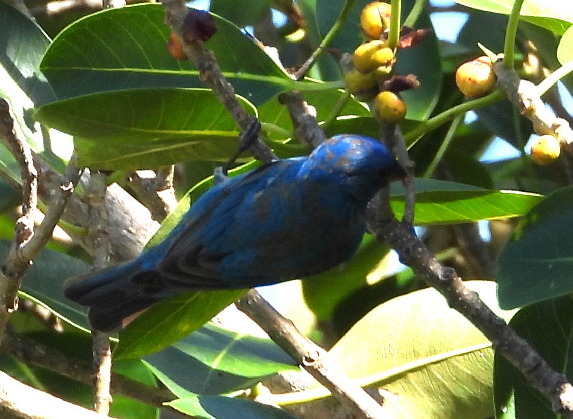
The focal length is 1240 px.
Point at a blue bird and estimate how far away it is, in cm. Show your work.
Pixel: (253, 231)
Opposite edges: (81, 304), (397, 164)
Apparent size = sqrt((397 - 81)^2 + (304 - 164)^2) = 346 px
Actual size ≈ 12.5 cm
Depth = focal length * actual size / apparent size = 1240 * 12.5 / 346 = 44.8 cm
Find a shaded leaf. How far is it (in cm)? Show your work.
Pixel: (150, 59)
Opposite edges: (49, 49), (329, 86)
Apparent size = sqrt((329 - 49)^2 + (86 - 49)^2) = 282 px
Actual size ≈ 9.3 cm
Depth = focal length * actual size / apparent size = 1240 * 9.3 / 282 = 40.9 cm
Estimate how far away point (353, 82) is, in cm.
37.8
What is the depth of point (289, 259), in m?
0.440
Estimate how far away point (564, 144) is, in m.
0.375
